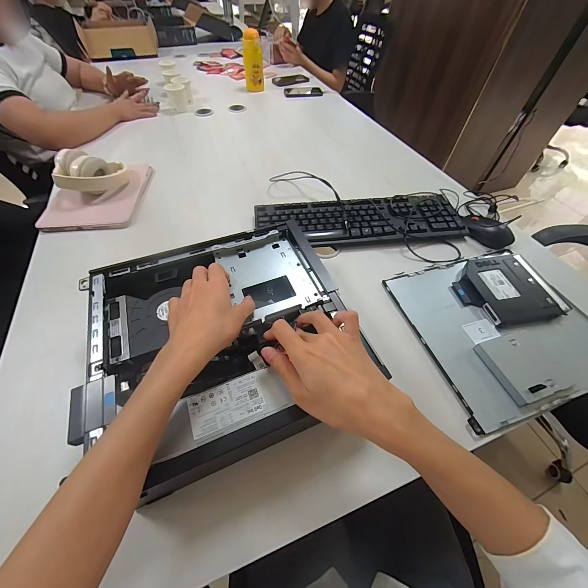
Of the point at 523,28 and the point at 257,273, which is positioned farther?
the point at 523,28

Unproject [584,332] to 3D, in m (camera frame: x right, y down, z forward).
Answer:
(0.470, 0.062, 0.422)

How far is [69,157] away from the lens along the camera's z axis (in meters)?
0.591

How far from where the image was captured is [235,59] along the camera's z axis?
4.615ft

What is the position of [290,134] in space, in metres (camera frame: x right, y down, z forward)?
(-0.011, -0.531, 0.867)

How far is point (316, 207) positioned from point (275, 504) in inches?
20.62

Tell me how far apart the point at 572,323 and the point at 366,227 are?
1.241 ft

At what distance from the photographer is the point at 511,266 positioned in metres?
0.486

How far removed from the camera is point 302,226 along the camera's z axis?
0.539 meters

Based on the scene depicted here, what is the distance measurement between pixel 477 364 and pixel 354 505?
0.268 metres

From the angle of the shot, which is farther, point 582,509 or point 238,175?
point 582,509

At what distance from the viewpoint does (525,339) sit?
1.324ft

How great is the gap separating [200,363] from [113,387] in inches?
4.49

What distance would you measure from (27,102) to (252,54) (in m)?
0.769

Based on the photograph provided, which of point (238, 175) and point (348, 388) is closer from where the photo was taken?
point (348, 388)

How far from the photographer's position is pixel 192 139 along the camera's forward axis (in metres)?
0.844

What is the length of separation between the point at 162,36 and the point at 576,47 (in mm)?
2431

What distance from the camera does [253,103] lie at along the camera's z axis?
3.324ft

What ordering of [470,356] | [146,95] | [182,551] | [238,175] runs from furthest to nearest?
1. [146,95]
2. [238,175]
3. [470,356]
4. [182,551]

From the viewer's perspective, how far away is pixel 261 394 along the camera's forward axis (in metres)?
0.288

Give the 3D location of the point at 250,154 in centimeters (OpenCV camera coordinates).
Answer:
(-12.9, -41.4, 77.6)

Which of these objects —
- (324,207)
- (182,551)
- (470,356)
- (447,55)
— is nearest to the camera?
(182,551)

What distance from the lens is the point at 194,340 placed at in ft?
0.823
